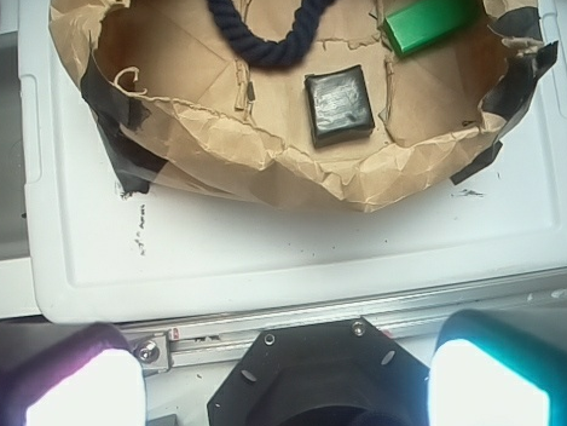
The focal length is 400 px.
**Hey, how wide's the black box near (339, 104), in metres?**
0.040 metres

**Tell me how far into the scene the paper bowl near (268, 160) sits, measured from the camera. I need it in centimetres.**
16.8 centimetres

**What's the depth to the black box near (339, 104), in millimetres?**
269 millimetres

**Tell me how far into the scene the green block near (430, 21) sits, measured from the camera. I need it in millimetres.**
271 millimetres

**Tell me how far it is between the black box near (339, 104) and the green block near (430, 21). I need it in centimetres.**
8.9 centimetres

